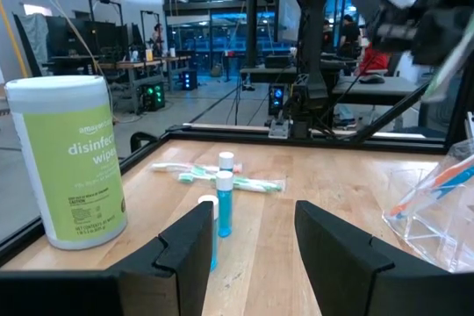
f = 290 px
1. remaining gripper advance to the green wipes canister near <60, 104>?
A) 9 in
B) 16 in
A
2. In which direction and by how much should the end effector translate sideways to align with the green wipes canister near <60, 104>?
A) 8 in to the left
B) 8 in to the right
A
